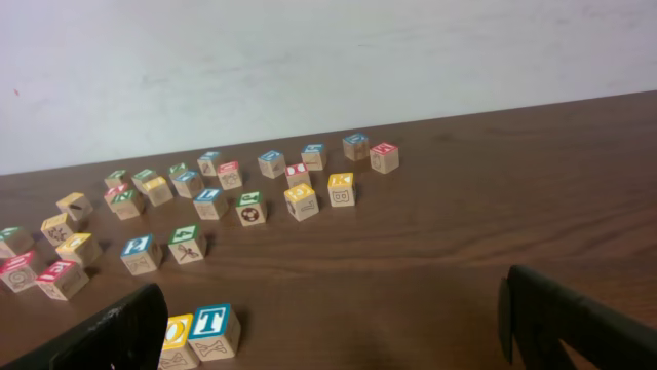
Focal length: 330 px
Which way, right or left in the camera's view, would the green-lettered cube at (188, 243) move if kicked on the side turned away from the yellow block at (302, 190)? Right.
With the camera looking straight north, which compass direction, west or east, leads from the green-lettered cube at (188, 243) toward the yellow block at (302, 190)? East.
